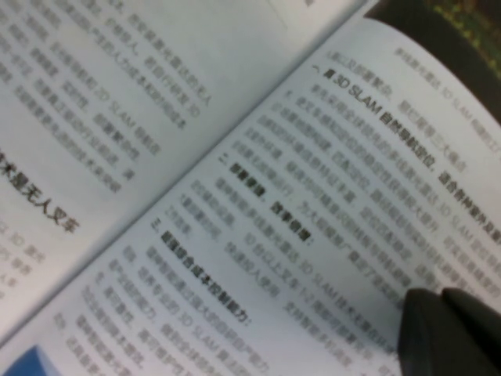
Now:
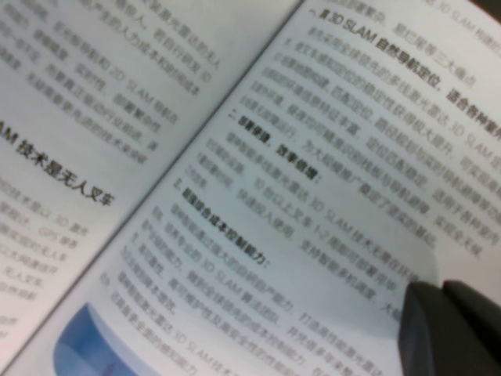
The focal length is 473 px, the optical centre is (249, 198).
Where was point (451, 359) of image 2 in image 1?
on the gripper
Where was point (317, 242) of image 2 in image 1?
[301, 304]
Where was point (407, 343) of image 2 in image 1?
on the gripper
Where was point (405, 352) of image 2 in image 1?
on the gripper
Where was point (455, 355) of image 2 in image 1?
on the gripper
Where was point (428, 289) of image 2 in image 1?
on the gripper
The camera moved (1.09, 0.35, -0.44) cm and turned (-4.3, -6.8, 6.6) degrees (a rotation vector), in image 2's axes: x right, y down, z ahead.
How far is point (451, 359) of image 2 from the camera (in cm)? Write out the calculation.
Match in image 1: it moves with the camera, so can't triangulate
Estimated depth ≈ 8.4 cm
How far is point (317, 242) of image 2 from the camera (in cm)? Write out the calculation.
Match in image 1: (301, 304)
Lens distortion: small
Corrected for the turn = (301, 304) rotated by (4.3, 6.8, -6.6) degrees = (368, 259)
Parallax in x = 368 - 317 = 51 px
Pixels from centre = 368 - 249 = 119 px
Depth = (focal length × move right - pixels from centre × move ahead) / parallax = (473 × 1.09 - 119 × (-0.44)) / 51 = (515.57 - (-52.36)) / 51 = 567.93 / 51 = 11.1 cm
